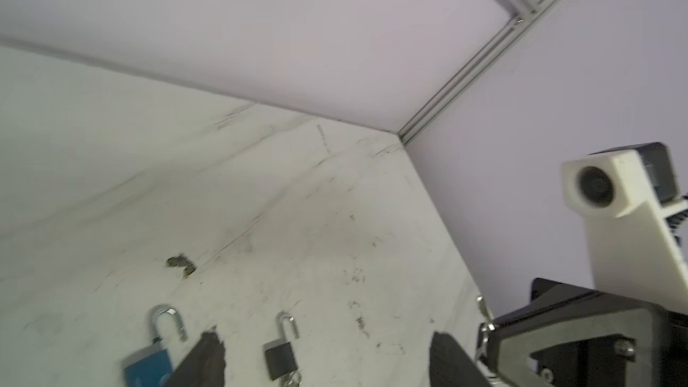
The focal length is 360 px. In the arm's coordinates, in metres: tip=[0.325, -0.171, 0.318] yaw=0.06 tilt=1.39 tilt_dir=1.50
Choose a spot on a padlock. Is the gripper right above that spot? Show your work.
Padlock: pixel (282, 367)
Spot straight below the gripper: below the image
Error right in the image ≈ 0.140 m
Error up in the image ≈ 0.121 m
Image right, in the arm's axes = (cos(yaw), sin(yaw)) = (cos(0.06), sin(0.06)) = (0.998, 0.060)
Image up, in the arm's axes = (-sin(yaw), cos(yaw)) = (-0.060, 0.998)
Move = error right * image right + error up * image up = 0.140 * (0.998, 0.060) + 0.121 * (-0.060, 0.998) = (0.132, 0.129) m
Target = tip + move = (0.325, -0.171) + (0.132, 0.129) = (0.457, -0.042) m
Length of the move = sqrt(0.132^2 + 0.129^2) = 0.185 m
Lined up (within 0.02 m)? 0.185 >= 0.02, so no
